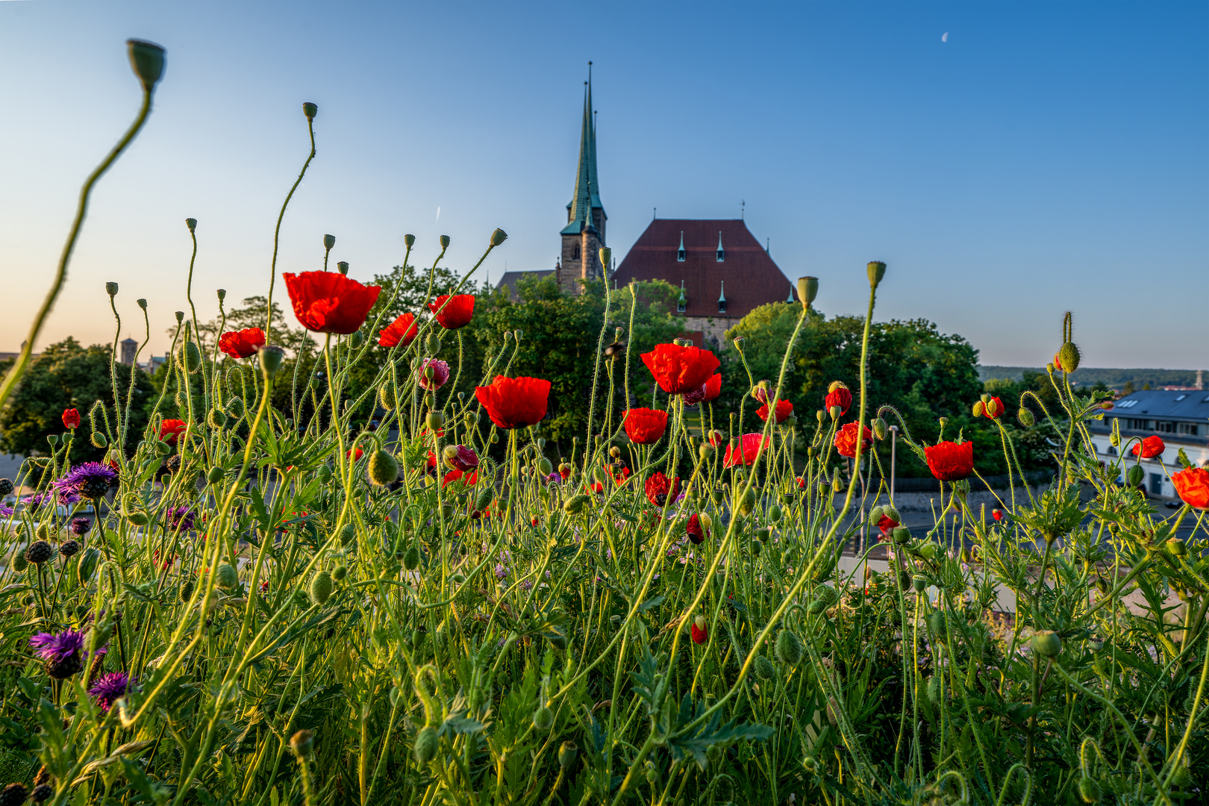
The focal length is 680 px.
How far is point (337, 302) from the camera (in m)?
0.543
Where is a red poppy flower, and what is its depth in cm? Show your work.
Pixel: (329, 301)
Endpoints: (286, 289), (369, 310)
Apparent span = √((369 - 286)² + (310 - 289)²) = 86 px
Actual span ≈ 6.8 cm
Depth = focal length × actual span / apparent span = 680 × 6.8 / 86 = 53.8 cm
